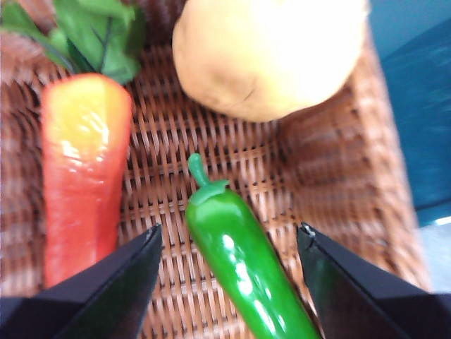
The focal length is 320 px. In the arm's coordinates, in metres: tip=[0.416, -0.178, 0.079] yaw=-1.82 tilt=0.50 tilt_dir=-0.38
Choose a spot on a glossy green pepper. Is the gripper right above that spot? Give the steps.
Glossy green pepper: at (243, 261)
Where the gripper would land: (229, 241)
Gap right in the picture ≈ 0.007 m
Gap up in the picture ≈ -0.010 m
Picture right, in the arm's axes = (cos(yaw), sin(yaw)) = (cos(-1.82), sin(-1.82)) = (-0.247, -0.969)
Picture up, in the arm's axes = (-sin(yaw), cos(yaw)) = (0.969, -0.247)
Move = gap right * picture right + gap up * picture up = 0.007 * (-0.247, -0.969) + (-0.010) * (0.969, -0.247) = (-0.011, -0.004) m
Target = tip + move = (0.416, -0.178) + (-0.011, -0.004) = (0.405, -0.182) m
Distance to move = sqrt((-0.011)^2 + (-0.004)^2) = 0.012 m
Lined up (within 0.02 m)? 0.012 < 0.02, so yes
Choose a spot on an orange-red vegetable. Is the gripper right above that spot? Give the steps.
Orange-red vegetable: at (81, 169)
Where the gripper would land: (229, 241)
Gap right in the picture ≈ -0.066 m
Gap up in the picture ≈ 0.033 m
Picture right, in the arm's axes = (cos(yaw), sin(yaw)) = (cos(-1.82), sin(-1.82)) = (-0.247, -0.969)
Picture up, in the arm's axes = (-sin(yaw), cos(yaw)) = (0.969, -0.247)
Move = gap right * picture right + gap up * picture up = -0.066 * (-0.247, -0.969) + 0.033 * (0.969, -0.247) = (0.048, 0.056) m
Target = tip + move = (0.416, -0.178) + (0.048, 0.056) = (0.464, -0.122) m
Distance to move = sqrt(0.048^2 + 0.056^2) = 0.074 m
Lined up (within 0.02 m)? 0.074 >= 0.02, so no
